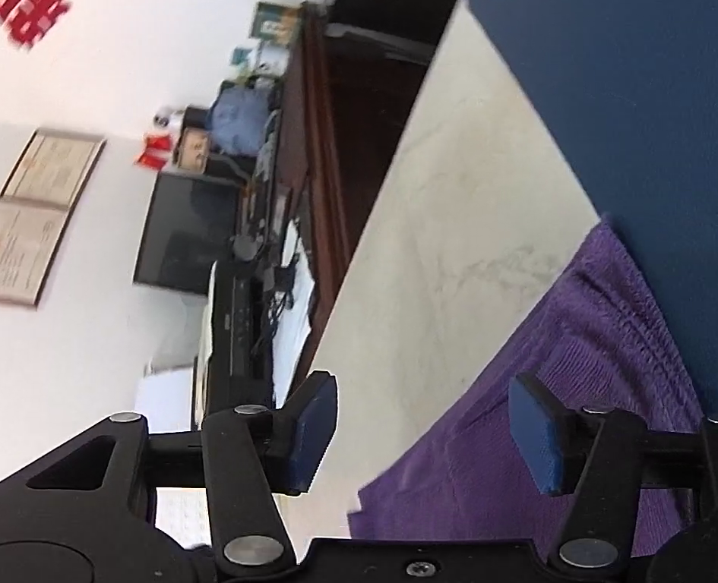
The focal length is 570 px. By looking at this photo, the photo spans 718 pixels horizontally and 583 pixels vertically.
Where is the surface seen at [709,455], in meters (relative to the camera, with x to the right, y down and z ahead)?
(0.053, 0.026, 0.072)

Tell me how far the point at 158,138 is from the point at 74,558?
84.48 inches

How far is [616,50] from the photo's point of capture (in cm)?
19.6

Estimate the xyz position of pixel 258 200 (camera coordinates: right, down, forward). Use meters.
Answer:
(-0.270, -0.239, 1.486)

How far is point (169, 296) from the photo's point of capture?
62.22 inches

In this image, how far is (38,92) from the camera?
1777 mm

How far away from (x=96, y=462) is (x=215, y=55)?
1.93 meters

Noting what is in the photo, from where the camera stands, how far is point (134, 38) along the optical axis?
1678 mm

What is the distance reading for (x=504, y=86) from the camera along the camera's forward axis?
0.28 meters

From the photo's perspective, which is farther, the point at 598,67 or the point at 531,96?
the point at 531,96

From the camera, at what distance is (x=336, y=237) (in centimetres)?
91.3

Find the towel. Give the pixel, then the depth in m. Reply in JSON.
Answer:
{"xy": [570, 360], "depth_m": 0.202}

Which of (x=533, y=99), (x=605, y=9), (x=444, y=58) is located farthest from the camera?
(x=444, y=58)

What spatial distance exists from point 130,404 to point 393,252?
1.13 metres

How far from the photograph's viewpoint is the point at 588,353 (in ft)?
0.64

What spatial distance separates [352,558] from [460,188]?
293 mm

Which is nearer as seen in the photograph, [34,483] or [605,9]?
[34,483]

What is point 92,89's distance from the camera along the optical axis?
1.80 meters
